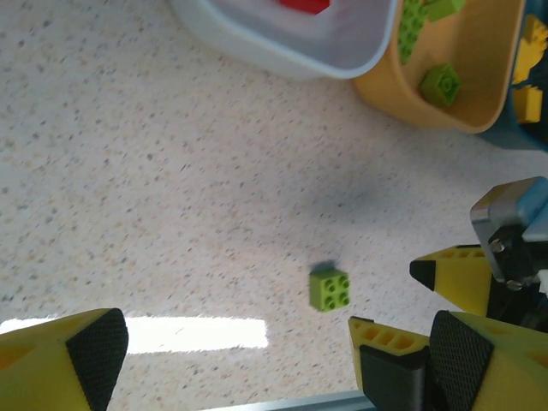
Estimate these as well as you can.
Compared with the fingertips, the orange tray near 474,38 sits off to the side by 20.9 centimeters right.
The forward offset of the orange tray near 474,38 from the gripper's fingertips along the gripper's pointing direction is 33.5 centimeters.
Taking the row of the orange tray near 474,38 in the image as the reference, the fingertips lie below it.
